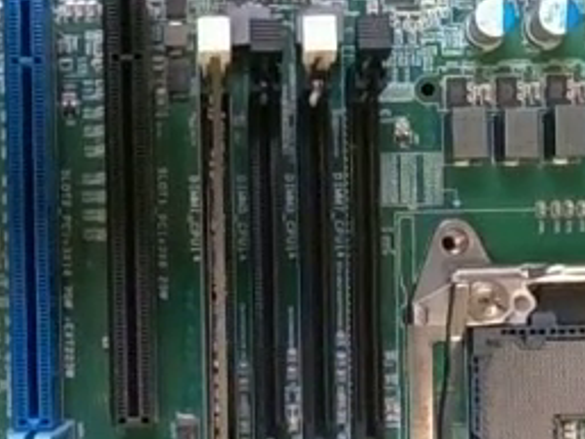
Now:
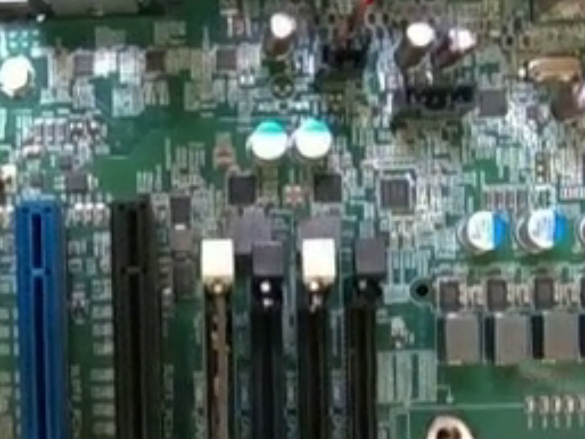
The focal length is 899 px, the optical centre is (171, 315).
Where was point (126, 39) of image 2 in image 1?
out of view
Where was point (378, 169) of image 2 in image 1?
out of view
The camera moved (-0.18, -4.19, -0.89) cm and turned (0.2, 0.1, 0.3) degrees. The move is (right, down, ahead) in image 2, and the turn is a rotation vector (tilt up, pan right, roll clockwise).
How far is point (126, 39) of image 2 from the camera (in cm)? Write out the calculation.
Same point in image 1: out of view, so can't triangulate
Depth: about 20.0 cm
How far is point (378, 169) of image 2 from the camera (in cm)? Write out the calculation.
Same point in image 1: out of view, so can't triangulate
Depth: about 19.8 cm
